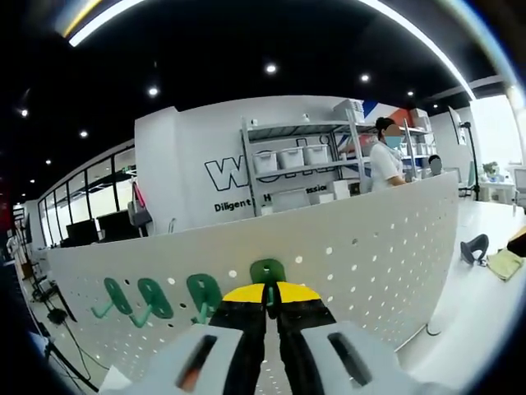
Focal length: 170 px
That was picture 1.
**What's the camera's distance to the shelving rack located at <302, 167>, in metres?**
2.03

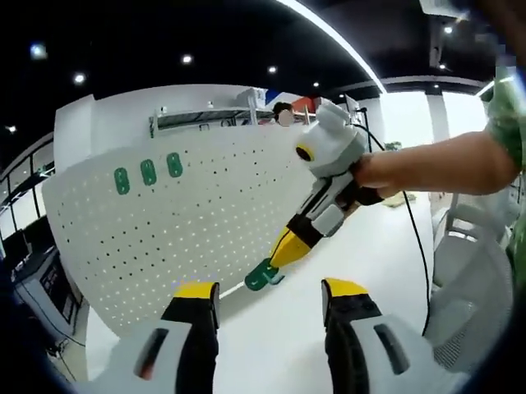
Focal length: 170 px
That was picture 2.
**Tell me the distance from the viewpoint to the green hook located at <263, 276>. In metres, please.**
0.19

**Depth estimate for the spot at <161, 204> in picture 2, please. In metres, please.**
0.27

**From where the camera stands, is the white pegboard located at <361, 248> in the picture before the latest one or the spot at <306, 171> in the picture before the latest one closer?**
white pegboard located at <361, 248> in the picture before the latest one

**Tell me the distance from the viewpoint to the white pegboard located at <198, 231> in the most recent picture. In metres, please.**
0.32

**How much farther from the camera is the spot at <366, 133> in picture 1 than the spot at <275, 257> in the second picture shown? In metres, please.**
2.30

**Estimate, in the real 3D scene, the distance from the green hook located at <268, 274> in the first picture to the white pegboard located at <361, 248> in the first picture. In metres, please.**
0.09

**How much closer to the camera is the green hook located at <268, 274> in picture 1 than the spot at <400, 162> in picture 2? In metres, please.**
0.05

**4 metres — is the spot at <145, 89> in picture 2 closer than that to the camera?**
yes

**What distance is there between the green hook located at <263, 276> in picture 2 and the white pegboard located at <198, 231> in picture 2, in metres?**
0.19

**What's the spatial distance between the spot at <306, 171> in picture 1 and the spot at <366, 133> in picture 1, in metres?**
1.34

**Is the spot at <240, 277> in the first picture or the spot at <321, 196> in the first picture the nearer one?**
spot at <240, 277> in the first picture

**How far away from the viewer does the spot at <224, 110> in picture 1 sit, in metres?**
2.41

